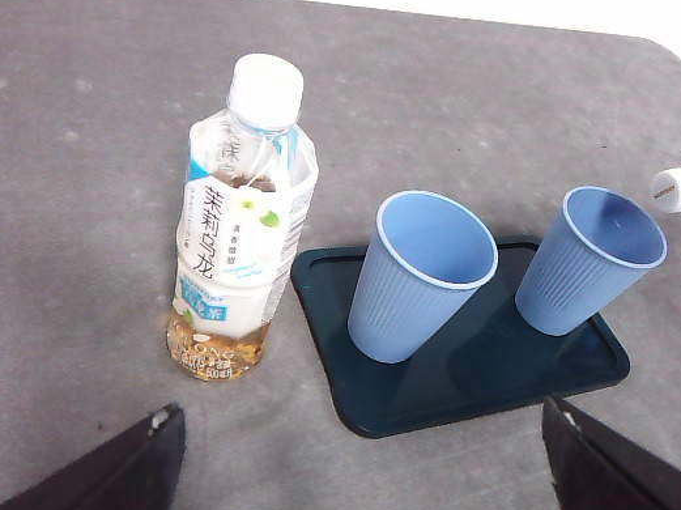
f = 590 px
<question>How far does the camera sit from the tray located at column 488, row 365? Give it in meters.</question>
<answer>0.458</answer>
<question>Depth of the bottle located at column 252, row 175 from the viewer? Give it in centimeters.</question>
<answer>26.7</answer>
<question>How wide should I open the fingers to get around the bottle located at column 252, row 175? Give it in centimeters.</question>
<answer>5.8</answer>
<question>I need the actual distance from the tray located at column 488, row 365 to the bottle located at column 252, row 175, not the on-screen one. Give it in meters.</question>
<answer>0.266</answer>
